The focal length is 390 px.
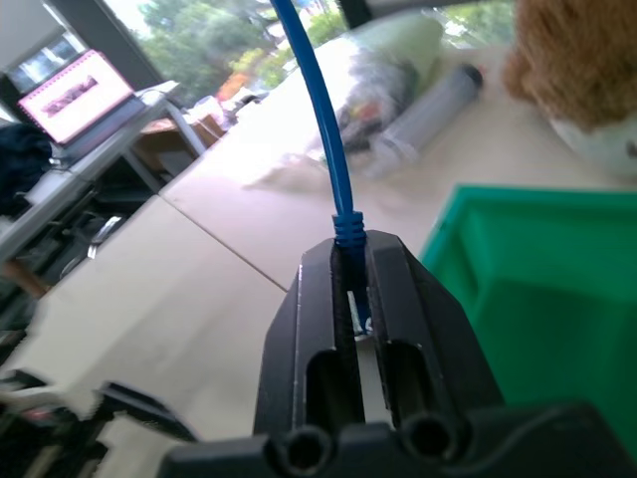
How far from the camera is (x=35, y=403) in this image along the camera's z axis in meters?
0.22

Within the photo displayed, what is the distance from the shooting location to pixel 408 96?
1.530 feet

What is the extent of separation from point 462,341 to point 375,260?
23 mm

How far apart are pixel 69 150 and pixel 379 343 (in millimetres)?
1438

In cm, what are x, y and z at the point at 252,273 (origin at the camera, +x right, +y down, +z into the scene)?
(-6.6, 3.7, 42.3)

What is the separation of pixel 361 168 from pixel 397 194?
0.06 metres

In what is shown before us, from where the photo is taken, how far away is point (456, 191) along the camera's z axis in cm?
25.0

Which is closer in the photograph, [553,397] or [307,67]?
[307,67]

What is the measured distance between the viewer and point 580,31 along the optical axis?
0.20m

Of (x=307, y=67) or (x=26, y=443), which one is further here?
(x=26, y=443)

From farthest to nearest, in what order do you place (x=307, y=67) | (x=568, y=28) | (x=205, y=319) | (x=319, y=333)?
(x=205, y=319) > (x=568, y=28) > (x=307, y=67) > (x=319, y=333)

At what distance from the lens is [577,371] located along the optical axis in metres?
0.20

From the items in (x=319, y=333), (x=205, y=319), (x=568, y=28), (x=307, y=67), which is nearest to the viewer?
(x=319, y=333)

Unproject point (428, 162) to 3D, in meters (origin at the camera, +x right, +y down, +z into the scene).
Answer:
(0.115, -0.076, 0.393)

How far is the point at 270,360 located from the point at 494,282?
0.743 ft

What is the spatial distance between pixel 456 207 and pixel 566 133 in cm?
8.7

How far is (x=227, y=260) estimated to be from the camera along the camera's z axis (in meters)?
0.46

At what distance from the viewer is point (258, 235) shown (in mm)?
466

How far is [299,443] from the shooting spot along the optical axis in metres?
0.06

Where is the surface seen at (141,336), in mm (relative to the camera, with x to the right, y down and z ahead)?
(-182, 103, 414)

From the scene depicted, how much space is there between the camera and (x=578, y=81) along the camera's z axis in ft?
0.68

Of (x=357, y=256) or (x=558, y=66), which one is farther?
(x=558, y=66)

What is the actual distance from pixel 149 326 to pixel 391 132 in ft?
1.08
